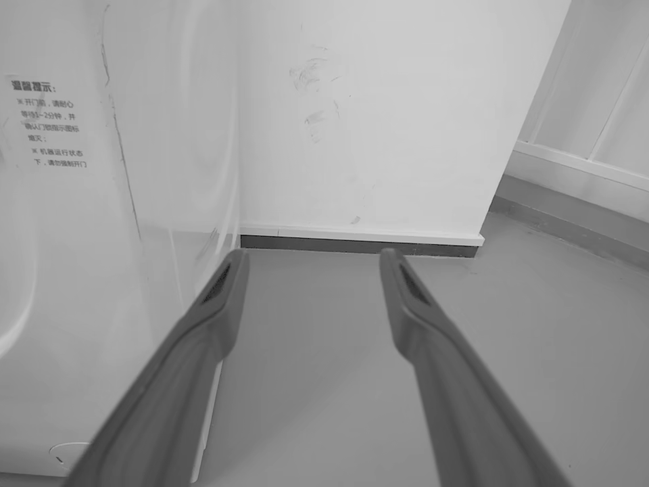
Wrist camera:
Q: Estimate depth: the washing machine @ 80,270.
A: Around 231 millimeters.
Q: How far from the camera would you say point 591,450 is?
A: Around 572 millimeters.
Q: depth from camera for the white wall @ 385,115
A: Around 797 millimeters.
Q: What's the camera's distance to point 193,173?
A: Around 353 millimeters.
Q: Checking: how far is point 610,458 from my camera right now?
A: Around 561 millimeters.
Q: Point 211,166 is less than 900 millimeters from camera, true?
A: Yes.
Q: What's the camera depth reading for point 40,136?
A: Around 178 millimeters.
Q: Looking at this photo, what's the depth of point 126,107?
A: Around 194 millimeters.
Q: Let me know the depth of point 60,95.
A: Around 168 millimeters.
